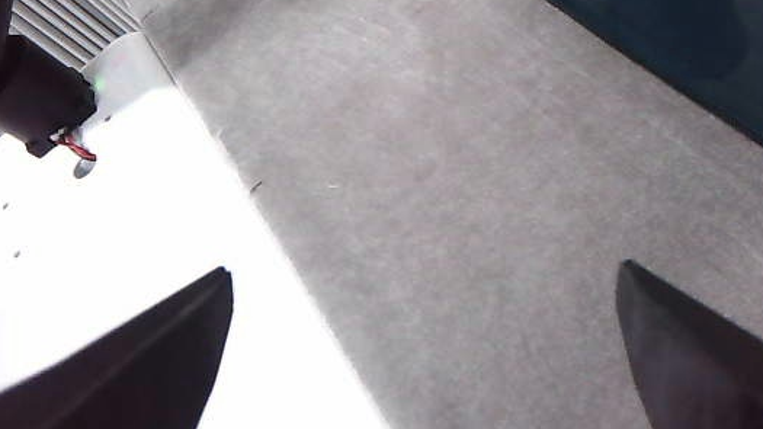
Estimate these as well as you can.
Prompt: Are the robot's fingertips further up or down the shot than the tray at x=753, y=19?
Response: down

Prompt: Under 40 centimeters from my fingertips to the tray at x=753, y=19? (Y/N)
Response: Y

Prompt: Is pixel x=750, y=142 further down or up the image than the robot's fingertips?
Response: up

